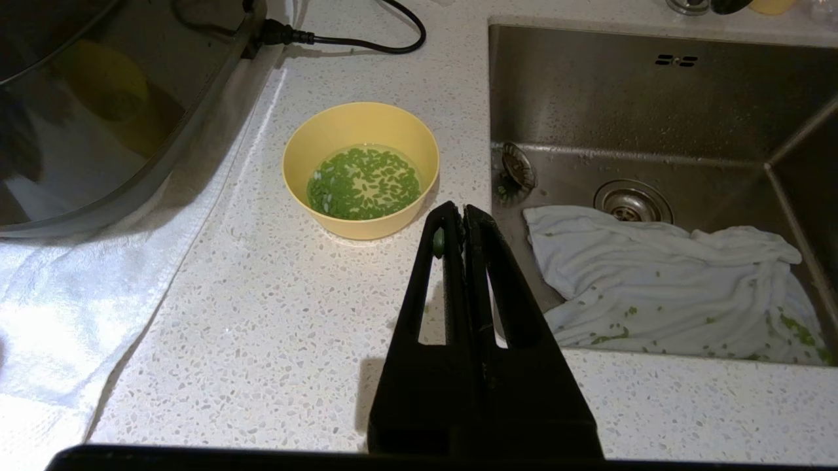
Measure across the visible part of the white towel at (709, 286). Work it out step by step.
True size ≈ 27.4 cm
Endpoints: (542, 274), (805, 293)
Apparent size = √((805 − 542)² + (293 − 274)²) = 264 px
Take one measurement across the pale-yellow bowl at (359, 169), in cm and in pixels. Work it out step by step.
True size ≈ 10.6 cm
Endpoints: (313, 216), (414, 115)
Apparent size = √((414 − 313)² + (216 − 115)²) = 143 px
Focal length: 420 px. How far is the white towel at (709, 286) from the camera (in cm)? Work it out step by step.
Depth = focal length × true size ÷ apparent size = 420 × 27.4 ÷ 264 = 43.6 cm
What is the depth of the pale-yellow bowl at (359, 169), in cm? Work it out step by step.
Depth = focal length × true size ÷ apparent size = 420 × 10.6 ÷ 143 = 31.1 cm
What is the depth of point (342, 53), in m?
0.416
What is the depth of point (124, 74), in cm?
22.6
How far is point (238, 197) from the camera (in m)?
0.333
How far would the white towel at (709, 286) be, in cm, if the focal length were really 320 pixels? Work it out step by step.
Depth = focal length × true size ÷ apparent size = 320 × 27.4 ÷ 264 = 33.2 cm
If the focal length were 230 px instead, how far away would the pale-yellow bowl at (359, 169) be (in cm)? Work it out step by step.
Depth = focal length × true size ÷ apparent size = 230 × 10.6 ÷ 143 = 17.0 cm
